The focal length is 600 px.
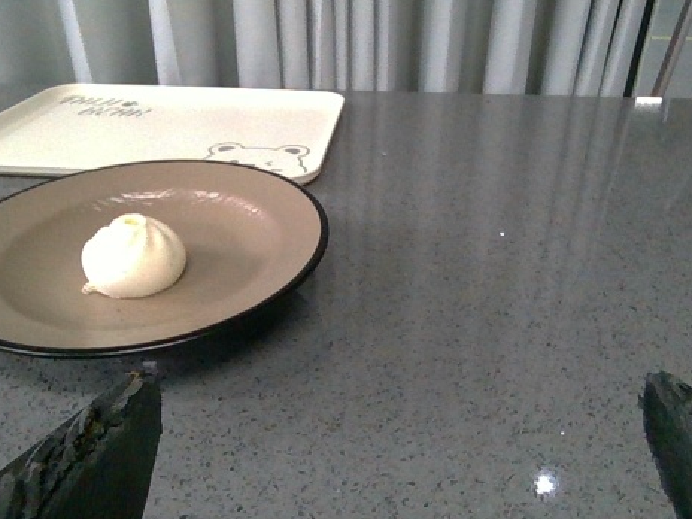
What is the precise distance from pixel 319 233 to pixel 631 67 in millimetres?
622

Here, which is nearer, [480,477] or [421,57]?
[480,477]

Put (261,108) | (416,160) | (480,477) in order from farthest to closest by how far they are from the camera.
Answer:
(261,108) → (416,160) → (480,477)

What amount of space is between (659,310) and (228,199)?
29.6 cm

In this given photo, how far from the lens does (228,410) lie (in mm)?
295

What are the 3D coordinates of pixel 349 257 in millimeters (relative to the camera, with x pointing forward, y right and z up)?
(425, 3, 2)

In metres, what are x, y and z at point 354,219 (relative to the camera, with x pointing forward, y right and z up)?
(0.477, 0.006, 0.032)

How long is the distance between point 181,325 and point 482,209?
29.3 centimetres

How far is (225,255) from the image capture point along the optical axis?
0.383 meters

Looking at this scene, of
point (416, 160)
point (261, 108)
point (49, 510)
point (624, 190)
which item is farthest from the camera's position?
point (261, 108)

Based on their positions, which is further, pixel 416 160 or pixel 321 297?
pixel 416 160

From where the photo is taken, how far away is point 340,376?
0.317 metres

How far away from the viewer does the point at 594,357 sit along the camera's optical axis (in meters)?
0.331

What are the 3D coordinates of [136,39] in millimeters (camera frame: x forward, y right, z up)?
(814, -290, 305)

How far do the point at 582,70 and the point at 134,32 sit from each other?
607mm

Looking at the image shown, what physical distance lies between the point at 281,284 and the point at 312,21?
0.538 metres

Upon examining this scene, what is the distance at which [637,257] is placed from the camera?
426 millimetres

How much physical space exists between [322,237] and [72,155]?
0.357 metres

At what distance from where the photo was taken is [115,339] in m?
0.274

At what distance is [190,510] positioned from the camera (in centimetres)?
24.5

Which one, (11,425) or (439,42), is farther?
(439,42)

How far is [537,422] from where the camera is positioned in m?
0.289

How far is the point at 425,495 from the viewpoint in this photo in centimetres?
25.2
